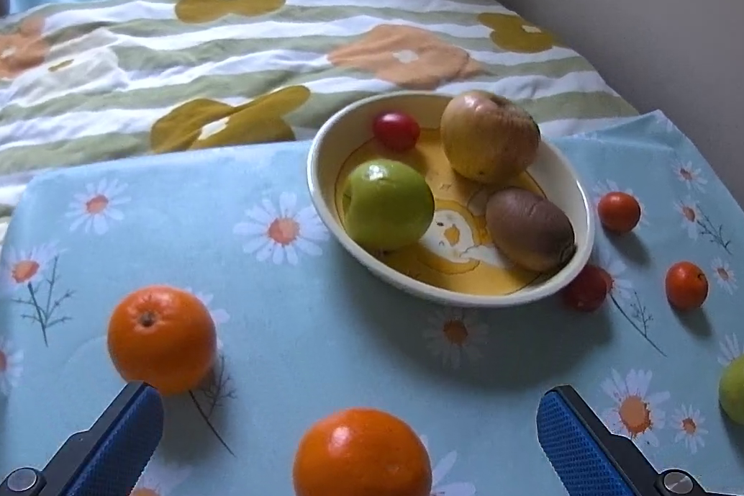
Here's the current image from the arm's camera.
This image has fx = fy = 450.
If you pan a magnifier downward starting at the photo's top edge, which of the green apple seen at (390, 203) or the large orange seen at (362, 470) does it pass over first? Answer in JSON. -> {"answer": "the green apple"}
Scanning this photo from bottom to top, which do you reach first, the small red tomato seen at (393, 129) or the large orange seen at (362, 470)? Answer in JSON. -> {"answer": "the large orange"}
